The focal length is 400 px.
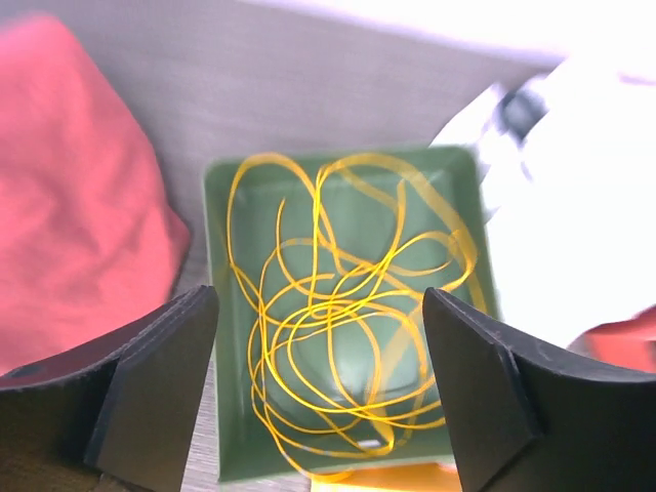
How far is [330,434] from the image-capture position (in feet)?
0.94

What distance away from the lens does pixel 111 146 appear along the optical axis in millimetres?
256

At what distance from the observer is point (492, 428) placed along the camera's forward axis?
0.290 feet

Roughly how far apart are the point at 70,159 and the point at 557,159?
0.31 metres

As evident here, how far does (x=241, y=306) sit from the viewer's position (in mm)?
301

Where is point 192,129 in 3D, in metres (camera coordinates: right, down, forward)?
(-0.110, -0.095, 0.323)

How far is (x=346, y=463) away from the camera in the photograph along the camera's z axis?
0.23 metres

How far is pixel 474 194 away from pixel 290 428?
8.25 inches

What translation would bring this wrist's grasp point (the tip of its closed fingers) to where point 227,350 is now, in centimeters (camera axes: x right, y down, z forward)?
(-6.5, 5.0, 12.1)

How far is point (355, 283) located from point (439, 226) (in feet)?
0.26

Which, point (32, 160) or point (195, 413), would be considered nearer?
point (195, 413)

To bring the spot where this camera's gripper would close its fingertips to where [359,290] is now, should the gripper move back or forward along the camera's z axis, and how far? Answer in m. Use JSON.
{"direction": "forward", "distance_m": 0.156}

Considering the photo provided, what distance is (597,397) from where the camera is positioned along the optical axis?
5.5cm

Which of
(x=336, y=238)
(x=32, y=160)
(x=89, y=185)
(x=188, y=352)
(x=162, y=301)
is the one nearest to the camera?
(x=188, y=352)

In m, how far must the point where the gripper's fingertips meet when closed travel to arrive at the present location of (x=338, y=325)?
0.16

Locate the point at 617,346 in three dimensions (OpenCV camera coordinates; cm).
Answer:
(20.1, 6.9, 27.7)

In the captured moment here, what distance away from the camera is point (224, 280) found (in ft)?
0.93

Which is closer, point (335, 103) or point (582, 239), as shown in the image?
point (582, 239)

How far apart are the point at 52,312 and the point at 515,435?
0.850 ft

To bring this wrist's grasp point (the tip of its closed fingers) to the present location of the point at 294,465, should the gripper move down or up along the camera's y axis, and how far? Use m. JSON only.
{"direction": "down", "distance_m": 0.107}

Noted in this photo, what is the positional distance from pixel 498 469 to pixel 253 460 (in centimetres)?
19.8

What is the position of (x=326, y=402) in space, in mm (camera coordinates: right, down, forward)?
(-2, 112, 293)

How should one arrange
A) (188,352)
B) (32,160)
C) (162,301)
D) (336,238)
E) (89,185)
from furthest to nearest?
(336,238), (162,301), (89,185), (32,160), (188,352)

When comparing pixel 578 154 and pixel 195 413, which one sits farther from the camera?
pixel 578 154

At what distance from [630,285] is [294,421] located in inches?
9.68

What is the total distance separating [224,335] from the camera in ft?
0.89

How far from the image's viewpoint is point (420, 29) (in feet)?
1.12
